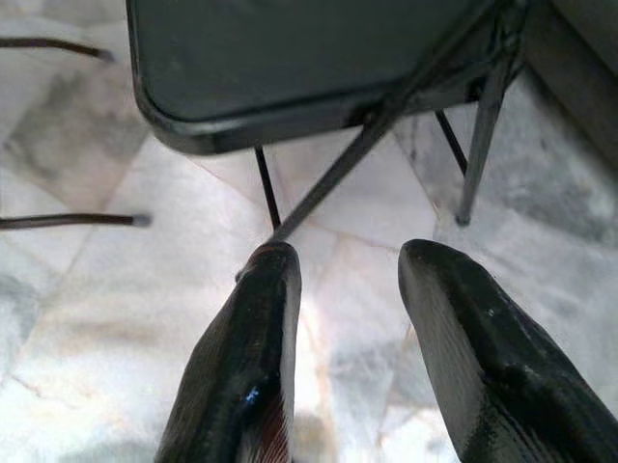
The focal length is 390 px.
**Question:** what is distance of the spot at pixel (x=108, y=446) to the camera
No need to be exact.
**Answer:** 64 cm

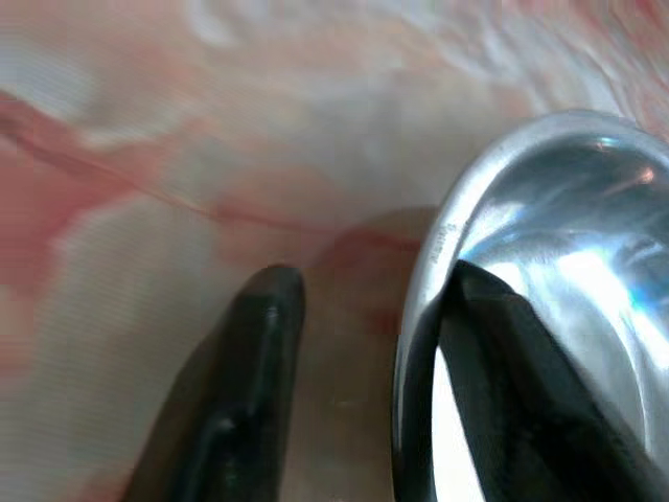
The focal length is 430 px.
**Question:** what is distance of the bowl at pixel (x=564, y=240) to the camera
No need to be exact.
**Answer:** 16 cm

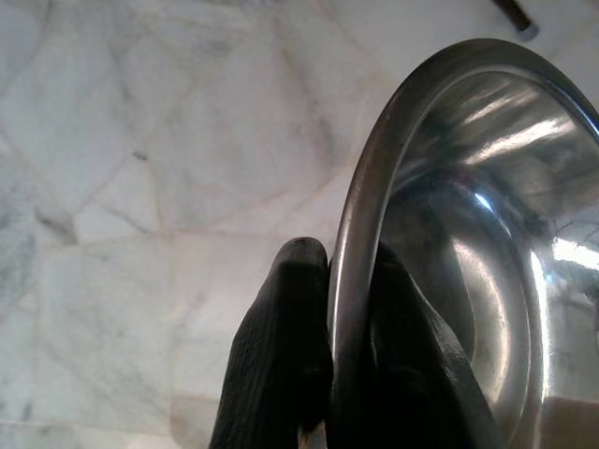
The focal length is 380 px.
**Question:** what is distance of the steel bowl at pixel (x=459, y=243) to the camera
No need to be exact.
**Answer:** 15 cm

